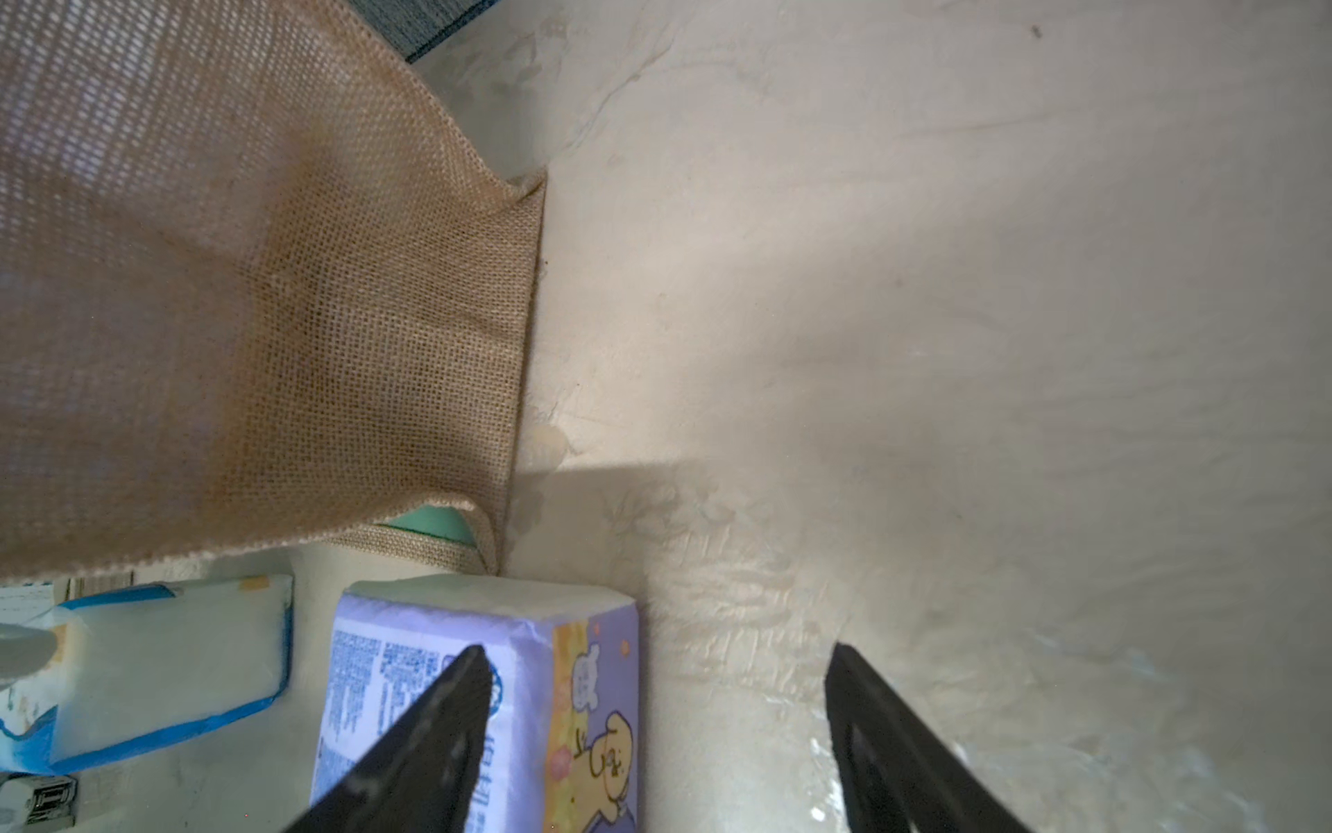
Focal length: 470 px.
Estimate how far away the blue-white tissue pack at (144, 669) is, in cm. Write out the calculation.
Actual size ≈ 7.3 cm
Edges: (126, 588), (161, 746)
Apparent size = √((161 − 126)² + (746 − 588)²) = 162 px
Depth = focal length × actual size / apparent size = 470 × 7.3 / 162 = 21.2 cm
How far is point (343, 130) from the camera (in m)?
0.167
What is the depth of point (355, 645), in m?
0.152
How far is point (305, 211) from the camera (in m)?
0.162
